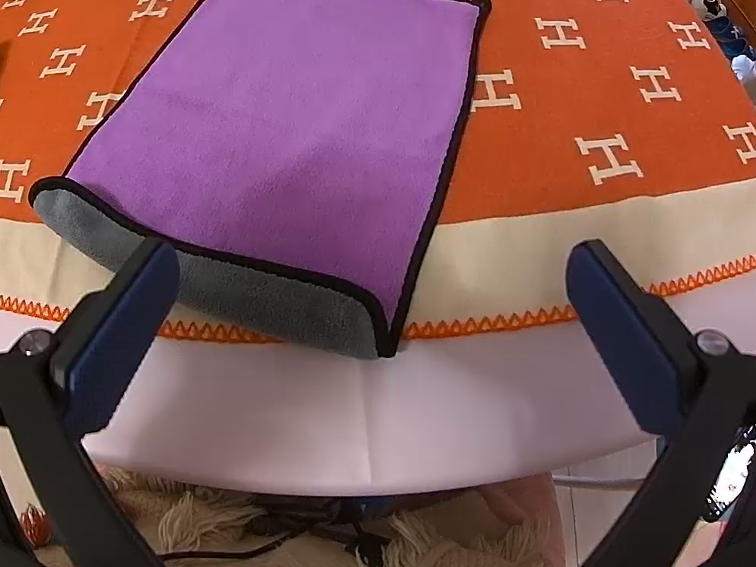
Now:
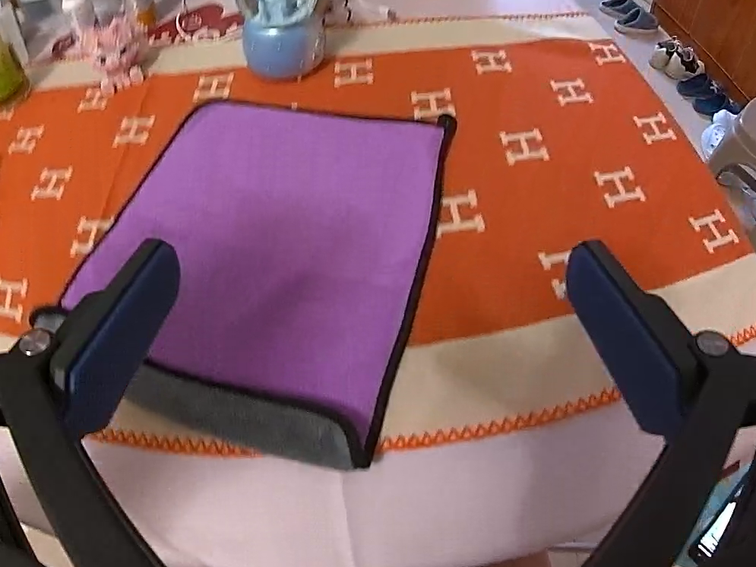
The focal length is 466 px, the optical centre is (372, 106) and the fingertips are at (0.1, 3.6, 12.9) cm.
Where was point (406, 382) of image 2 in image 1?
[435, 263]
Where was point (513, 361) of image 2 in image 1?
[550, 246]
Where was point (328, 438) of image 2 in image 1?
[351, 320]
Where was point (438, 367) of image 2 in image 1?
[470, 248]
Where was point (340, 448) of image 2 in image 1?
[364, 331]
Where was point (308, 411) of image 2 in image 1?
[330, 288]
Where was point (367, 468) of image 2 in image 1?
[391, 358]
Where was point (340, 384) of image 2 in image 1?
[365, 262]
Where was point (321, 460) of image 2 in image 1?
[341, 346]
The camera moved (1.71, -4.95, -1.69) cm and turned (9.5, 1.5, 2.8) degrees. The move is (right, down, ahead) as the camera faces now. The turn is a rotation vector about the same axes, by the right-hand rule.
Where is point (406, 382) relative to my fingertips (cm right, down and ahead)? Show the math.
Match in image 1: (435, 263)
Lens distortion: large, but it mostly cancels out here
With the camera's turn undone = (435, 263) rotated by (-9.5, -1.5, -2.8) degrees = (437, 351)
Parallax in x = 437 − 406 = 31 px
Pixels from centre = 437 − 372 = 65 px
Depth = (focal length × move right − pixels from centre × move ahead) / parallax = (466 × 1.71 − 65 × (-1.69)) / 31 = (796.86 − (-109.85)) / 31 = 906.71 / 31 = 29.2 cm
Right of the camera ≈ 2.4 cm
Down from the camera ≈ 19.8 cm
Offset = (right, down, depth) − fingertips = (2.4, 19.8, 29.2) − (0.1, 3.6, 12.9) = (2.3, 16.2, 16.3) cm
Would the fingertips close on that exact spot? no
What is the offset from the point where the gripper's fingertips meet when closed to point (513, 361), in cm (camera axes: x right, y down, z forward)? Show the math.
Match in image 1: (550, 246)
Lens distortion: too large to triangulate
Estimated depth ≈ 29.6 cm
Right of the camera ≈ 10.4 cm
Down from the camera ≈ 18.8 cm
Offset = (right, down, depth) − fingertips = (10.4, 18.8, 29.6) − (0.1, 3.6, 12.9) = (10.3, 15.2, 16.7) cm
Would the fingertips close on that exact spot? no
